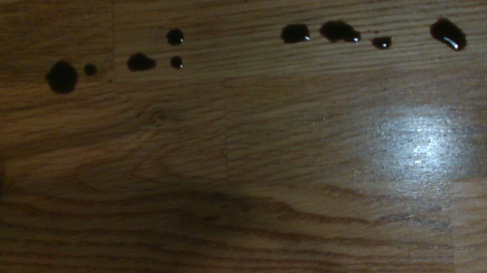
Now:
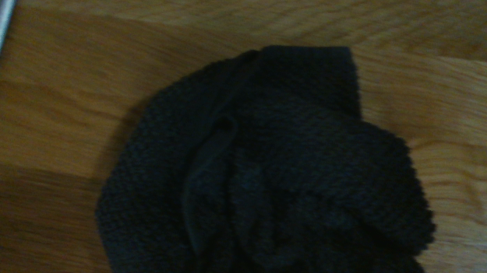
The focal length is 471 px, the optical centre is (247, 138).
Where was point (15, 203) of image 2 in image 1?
out of view
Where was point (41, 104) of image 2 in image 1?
out of view
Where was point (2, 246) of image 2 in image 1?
out of view
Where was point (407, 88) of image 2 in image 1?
out of view
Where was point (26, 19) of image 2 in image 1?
out of view
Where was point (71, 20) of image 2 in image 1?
out of view
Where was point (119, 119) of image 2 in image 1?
out of view
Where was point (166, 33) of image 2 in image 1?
out of view
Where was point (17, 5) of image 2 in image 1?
out of view
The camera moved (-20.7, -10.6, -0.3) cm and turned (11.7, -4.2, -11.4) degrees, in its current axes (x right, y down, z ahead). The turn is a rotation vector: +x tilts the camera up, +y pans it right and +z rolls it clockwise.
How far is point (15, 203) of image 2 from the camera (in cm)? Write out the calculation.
In image 1: out of view, so can't triangulate
Depth ≈ 24.9 cm
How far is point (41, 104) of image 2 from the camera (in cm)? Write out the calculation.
In image 1: out of view, so can't triangulate
Depth ≈ 26.2 cm
